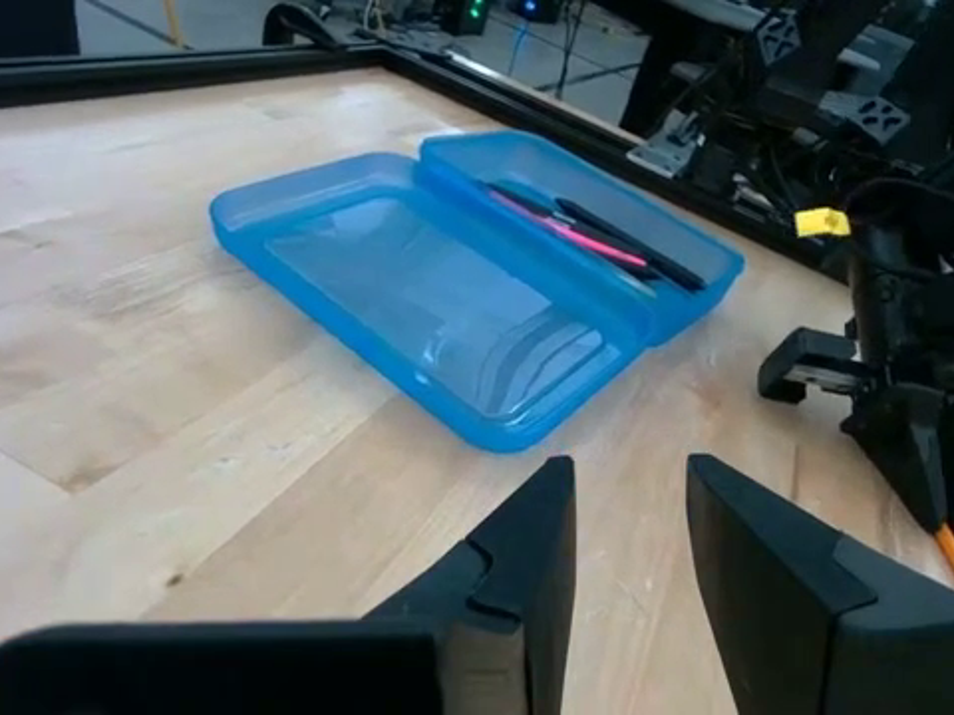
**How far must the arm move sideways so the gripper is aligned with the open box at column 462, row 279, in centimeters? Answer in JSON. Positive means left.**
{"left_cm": 7.2}

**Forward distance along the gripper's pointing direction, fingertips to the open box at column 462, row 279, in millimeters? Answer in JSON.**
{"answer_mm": 276}

